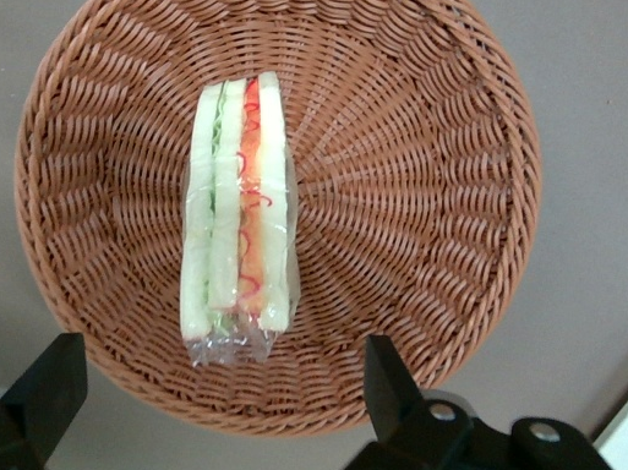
Determine the left-right offset of the basket at [421, 134] from the fingertips.
Options: left: 11.1 cm | right: 11.1 cm
right: 11.1 cm

From the tips of the fingers, how far is it to the sandwich at [238, 212]?
Options: 19.7 cm | 12.1 cm | 32.2 cm | 7.4 cm
7.4 cm

What's the approach distance from the fingertips to the basket at [421, 134]?
Options: 21.1 cm | 31.1 cm | 14.3 cm
14.3 cm

